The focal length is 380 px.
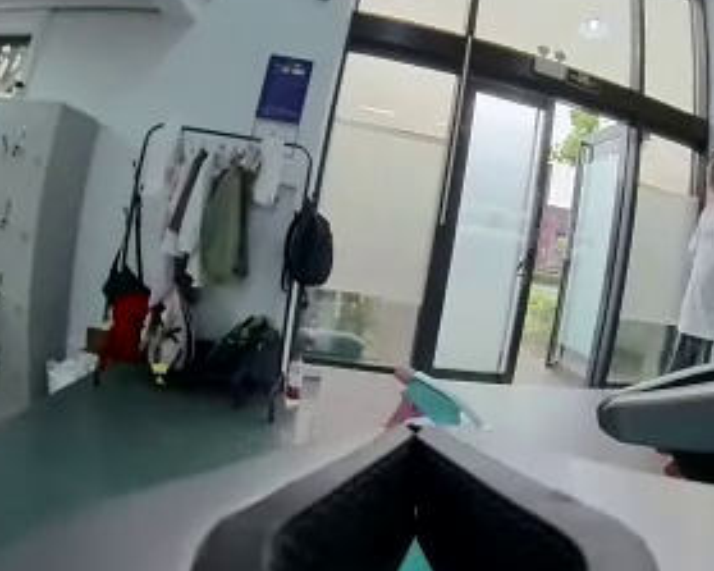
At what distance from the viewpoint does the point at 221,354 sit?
217.0cm

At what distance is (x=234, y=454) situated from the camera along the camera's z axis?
168.3 centimetres

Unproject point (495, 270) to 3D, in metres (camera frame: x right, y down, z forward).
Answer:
(1.030, -0.106, 2.776)

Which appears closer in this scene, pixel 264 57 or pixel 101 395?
pixel 101 395

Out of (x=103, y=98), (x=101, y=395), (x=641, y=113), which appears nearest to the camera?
(x=101, y=395)

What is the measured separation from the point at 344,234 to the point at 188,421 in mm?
1531

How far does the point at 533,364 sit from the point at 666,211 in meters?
1.847

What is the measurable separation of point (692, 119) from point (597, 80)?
1.133 meters

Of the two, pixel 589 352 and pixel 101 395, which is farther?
pixel 589 352

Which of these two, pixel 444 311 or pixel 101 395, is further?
pixel 444 311

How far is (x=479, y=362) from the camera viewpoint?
113.54 inches

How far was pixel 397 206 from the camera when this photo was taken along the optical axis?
106.07 inches

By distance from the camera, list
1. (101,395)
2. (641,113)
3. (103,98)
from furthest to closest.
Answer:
(641,113) → (103,98) → (101,395)

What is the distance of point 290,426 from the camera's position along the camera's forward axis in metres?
2.027

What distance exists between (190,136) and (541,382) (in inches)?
129.89

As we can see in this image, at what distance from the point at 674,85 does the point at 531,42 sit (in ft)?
5.303

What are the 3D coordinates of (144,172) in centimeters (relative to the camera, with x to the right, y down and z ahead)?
(-123.0, -61.8, 206.6)

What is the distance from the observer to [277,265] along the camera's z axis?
239.8cm

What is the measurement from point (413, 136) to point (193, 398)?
7.300 ft

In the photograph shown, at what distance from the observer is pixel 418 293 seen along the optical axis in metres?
2.781

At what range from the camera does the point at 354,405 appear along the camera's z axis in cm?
68.2

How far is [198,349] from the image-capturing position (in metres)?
2.300

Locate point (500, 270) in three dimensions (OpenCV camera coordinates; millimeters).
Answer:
(1072, -105, 2777)
